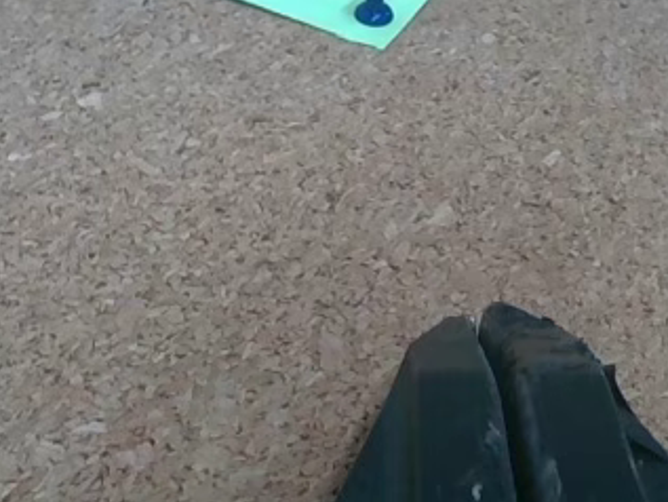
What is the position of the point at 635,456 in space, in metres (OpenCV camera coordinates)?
(0.027, 0.018, 0.072)

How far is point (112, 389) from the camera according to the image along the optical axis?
0.103m

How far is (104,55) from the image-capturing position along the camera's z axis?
150 millimetres

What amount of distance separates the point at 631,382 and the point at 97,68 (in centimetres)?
10.2

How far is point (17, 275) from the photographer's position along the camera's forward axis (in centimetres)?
11.5

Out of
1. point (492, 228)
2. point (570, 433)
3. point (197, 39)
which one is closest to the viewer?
point (570, 433)

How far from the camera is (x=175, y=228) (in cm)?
12.2

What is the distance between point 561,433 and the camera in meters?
0.069

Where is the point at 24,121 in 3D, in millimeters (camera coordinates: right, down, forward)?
(-49, -20, 137)

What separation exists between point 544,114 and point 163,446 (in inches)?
3.45

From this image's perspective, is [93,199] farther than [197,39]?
No

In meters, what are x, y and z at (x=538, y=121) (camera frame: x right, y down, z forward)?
(0.036, -0.023, 0.144)

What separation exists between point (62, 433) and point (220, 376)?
0.019 meters

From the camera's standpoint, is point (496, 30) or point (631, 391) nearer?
point (631, 391)

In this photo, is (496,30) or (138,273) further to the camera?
(496,30)

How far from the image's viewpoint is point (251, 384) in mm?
104

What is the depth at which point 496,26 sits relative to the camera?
16.5cm

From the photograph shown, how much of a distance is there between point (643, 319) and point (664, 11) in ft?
0.292

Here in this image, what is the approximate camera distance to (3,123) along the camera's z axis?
136mm

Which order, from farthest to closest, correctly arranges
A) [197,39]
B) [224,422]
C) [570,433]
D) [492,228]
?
[197,39] > [492,228] > [224,422] > [570,433]

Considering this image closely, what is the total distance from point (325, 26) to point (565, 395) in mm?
105

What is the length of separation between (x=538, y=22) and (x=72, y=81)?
3.52 inches

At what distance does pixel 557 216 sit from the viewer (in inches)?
5.04
